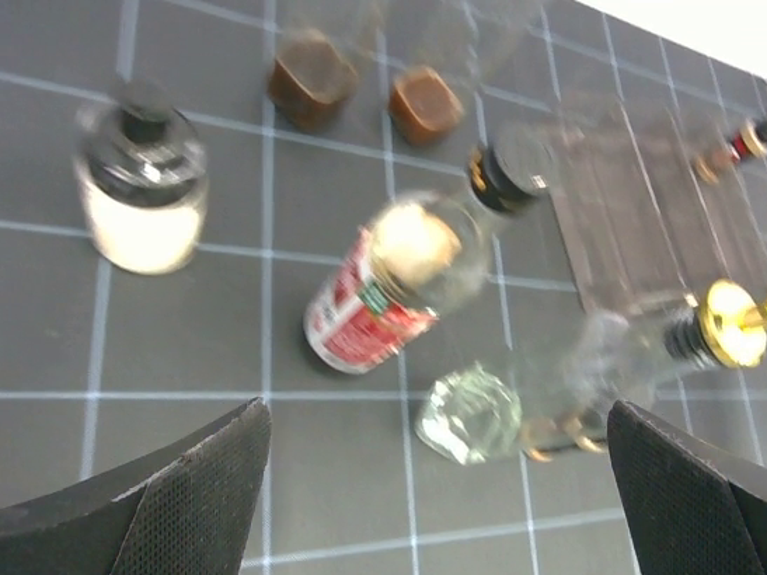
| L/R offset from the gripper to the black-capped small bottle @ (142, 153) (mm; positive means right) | -150 |
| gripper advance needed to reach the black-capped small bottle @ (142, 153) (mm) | 167 |
